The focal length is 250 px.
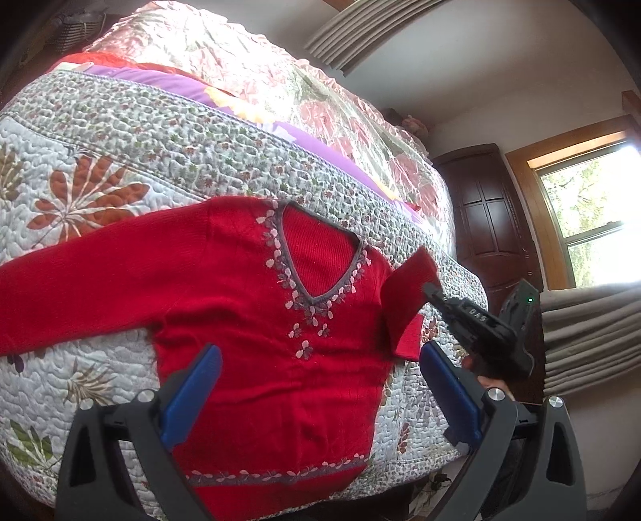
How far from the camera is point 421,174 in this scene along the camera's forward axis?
3.811 feet

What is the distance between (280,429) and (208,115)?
20.19 inches

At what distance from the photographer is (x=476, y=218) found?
1235 millimetres

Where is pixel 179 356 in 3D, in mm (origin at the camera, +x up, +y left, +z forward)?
(-105, 178, 260)

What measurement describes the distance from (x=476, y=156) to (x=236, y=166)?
1689 millimetres

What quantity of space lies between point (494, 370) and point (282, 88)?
1.094 meters

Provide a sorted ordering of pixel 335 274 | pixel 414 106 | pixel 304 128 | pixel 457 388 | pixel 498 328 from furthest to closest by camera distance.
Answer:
pixel 414 106 → pixel 304 128 → pixel 335 274 → pixel 498 328 → pixel 457 388

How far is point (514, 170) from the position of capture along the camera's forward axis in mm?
1162

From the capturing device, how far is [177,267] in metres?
0.279

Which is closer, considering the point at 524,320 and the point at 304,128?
the point at 524,320

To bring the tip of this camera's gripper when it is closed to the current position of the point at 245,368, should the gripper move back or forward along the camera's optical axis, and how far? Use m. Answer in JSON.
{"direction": "forward", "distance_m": 0.179}

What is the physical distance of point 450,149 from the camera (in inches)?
61.03

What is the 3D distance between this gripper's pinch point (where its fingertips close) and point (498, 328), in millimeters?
212

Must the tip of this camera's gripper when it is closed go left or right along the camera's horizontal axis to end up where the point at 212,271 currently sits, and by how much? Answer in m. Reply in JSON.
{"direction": "left", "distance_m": 0.145}

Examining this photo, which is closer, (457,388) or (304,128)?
(457,388)

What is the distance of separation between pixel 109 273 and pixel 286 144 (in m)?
0.345

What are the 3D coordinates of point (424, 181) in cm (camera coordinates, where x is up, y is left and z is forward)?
(48.0, -55.1, 115.6)

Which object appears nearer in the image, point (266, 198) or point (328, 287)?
point (266, 198)

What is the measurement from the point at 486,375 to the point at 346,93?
1.354m

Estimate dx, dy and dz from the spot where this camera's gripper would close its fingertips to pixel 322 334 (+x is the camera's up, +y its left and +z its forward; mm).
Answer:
(-67, -3, 269)

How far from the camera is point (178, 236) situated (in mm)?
284

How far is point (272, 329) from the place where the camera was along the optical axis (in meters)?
0.347

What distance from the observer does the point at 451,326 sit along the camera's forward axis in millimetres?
311

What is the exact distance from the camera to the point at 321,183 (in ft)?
1.367

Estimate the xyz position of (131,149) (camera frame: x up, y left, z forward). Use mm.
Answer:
(175, 269, 239)

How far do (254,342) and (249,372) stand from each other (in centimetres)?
4.3

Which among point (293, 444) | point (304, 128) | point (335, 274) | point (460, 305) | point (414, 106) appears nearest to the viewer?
point (460, 305)
